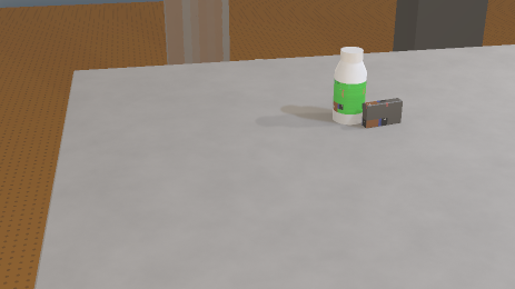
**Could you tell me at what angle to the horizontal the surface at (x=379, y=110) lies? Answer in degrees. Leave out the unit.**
89

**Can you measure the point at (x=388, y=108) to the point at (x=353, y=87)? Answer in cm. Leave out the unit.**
5.7

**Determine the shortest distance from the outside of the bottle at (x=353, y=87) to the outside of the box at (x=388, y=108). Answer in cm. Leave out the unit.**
0.6

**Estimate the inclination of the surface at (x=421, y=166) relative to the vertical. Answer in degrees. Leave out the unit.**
90

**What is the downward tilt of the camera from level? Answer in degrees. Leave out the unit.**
26

